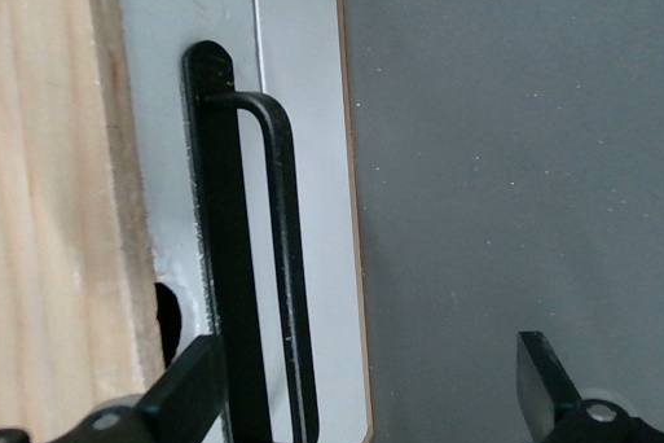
**Question:** Would moving the gripper 10 cm in its pointing direction leave it still before the handle at pixel (x=214, y=102)? Write 1 for yes and 0 for no.
**Answer:** 0

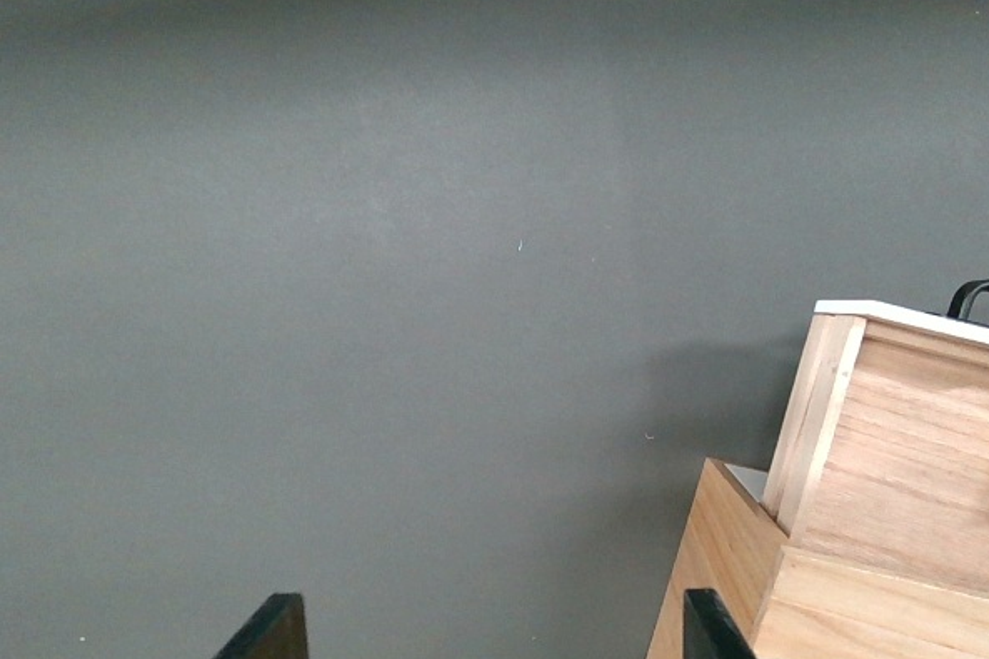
**Question:** Would moving the gripper 38 cm in its pointing direction leave it still before the handle at pixel (x=969, y=291)? Write 1 for yes and 0 for no.
**Answer:** 0

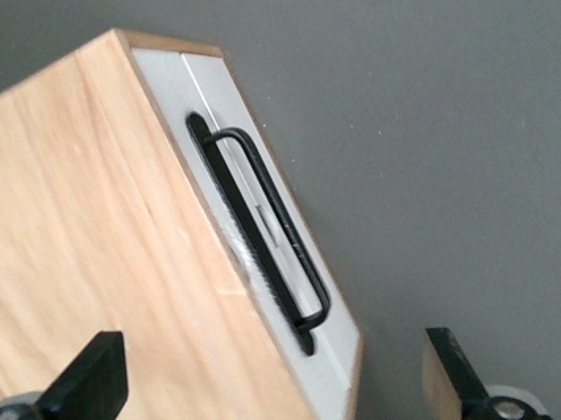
**Question:** Would moving the gripper 10 cm in its pointing direction leave it still before the handle at pixel (x=206, y=138)? Write 1 for yes and 0 for no.
**Answer:** 1

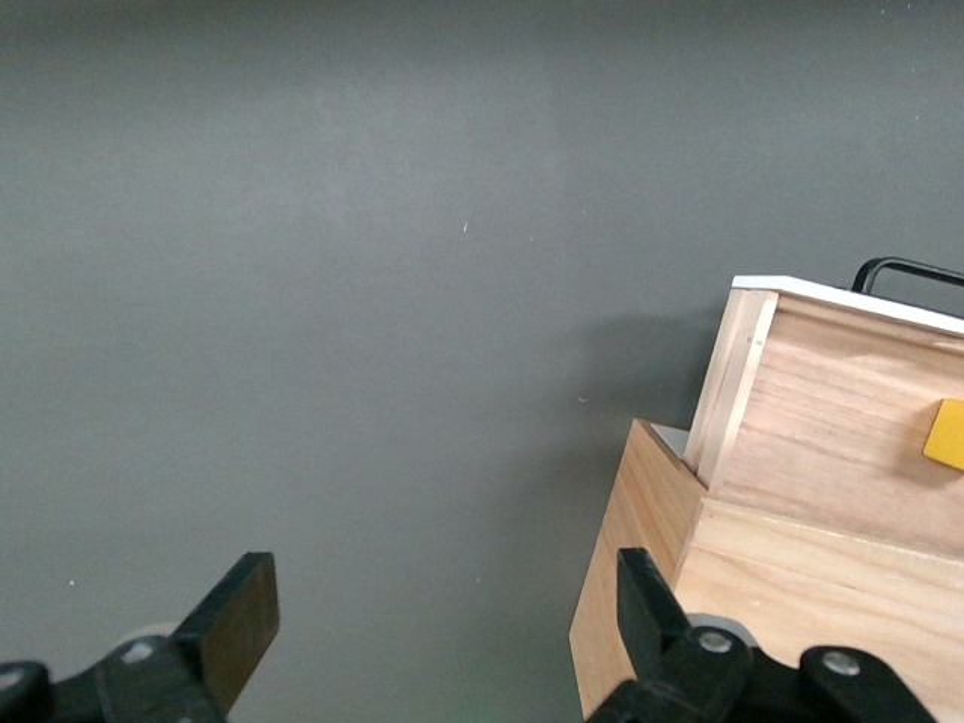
**Question:** Would moving the gripper 20 cm in its pointing direction leave it still before the yellow block at pixel (x=942, y=448)? Write 1 for yes and 0 for no.
**Answer:** 1

